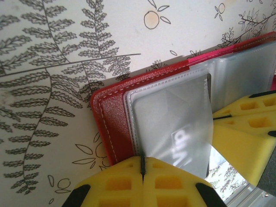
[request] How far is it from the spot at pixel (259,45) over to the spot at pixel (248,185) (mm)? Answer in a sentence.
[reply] That's roughly 206 mm.
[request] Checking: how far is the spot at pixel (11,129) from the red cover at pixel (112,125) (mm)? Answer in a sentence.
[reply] They're about 39 mm apart.
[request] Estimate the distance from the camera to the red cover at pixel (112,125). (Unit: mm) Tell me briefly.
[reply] 79 mm from the camera.
